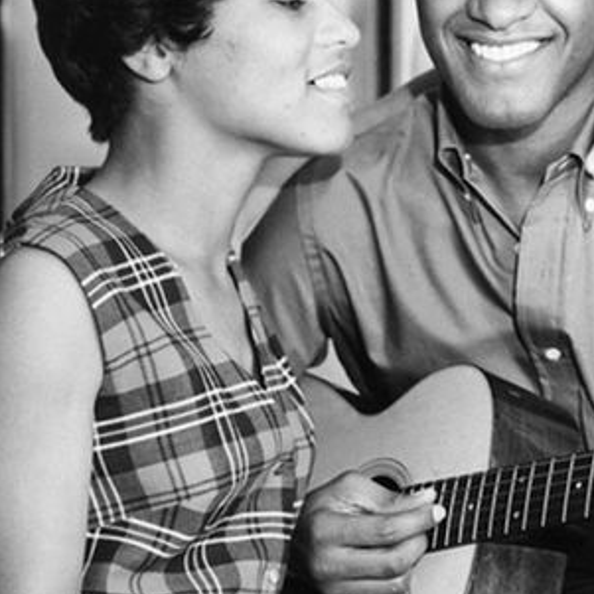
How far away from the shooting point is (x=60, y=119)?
3.35 meters

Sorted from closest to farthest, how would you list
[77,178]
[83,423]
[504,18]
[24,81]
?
[83,423], [77,178], [504,18], [24,81]

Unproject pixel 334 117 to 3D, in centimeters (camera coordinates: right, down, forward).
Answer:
(4, -18, 205)

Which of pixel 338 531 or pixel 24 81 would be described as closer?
pixel 338 531

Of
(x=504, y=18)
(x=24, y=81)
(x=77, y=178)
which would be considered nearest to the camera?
(x=77, y=178)

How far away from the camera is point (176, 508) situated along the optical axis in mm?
1766

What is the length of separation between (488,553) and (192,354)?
0.68m

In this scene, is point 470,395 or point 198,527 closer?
point 198,527

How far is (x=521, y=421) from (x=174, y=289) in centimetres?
71

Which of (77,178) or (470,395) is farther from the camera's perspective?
(470,395)

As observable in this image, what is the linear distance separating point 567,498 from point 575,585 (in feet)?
0.71

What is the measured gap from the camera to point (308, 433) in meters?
1.96

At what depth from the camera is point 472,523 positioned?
237 centimetres

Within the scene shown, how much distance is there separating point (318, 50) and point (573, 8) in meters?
0.48

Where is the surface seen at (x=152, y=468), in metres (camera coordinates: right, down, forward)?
(-0.12, 0.15, 1.75)

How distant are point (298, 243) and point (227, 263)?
0.55 meters

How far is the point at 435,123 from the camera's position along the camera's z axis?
257cm

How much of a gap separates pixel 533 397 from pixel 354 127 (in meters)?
0.46

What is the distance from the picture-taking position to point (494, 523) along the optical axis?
92.3 inches

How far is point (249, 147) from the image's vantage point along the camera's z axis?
201 cm

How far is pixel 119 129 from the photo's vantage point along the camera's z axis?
203cm

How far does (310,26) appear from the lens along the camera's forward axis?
2.04 m

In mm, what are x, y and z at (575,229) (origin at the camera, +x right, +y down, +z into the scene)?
(339, -82, 2434)
